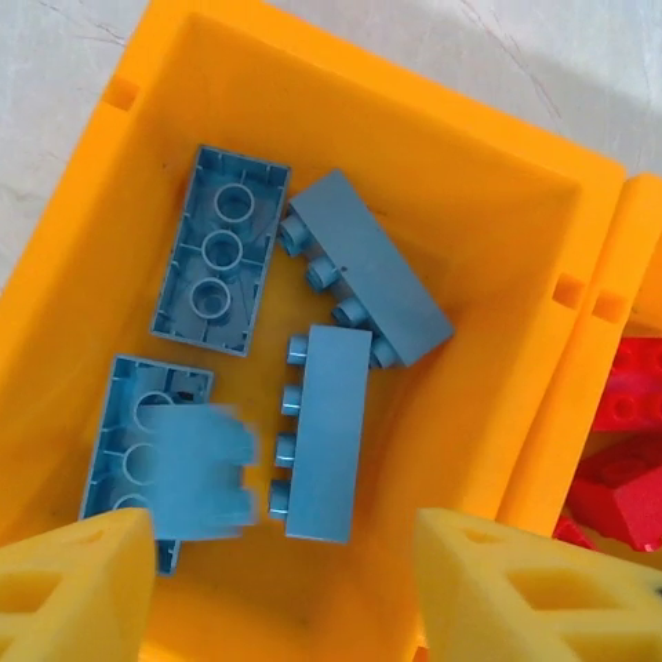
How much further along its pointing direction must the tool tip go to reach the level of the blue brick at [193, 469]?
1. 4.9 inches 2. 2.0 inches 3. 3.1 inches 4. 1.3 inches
2.

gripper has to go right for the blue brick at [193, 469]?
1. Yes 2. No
2.

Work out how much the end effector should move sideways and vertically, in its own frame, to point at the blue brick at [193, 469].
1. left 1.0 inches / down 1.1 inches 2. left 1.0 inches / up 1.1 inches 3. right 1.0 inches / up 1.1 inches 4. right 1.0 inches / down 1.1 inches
1.

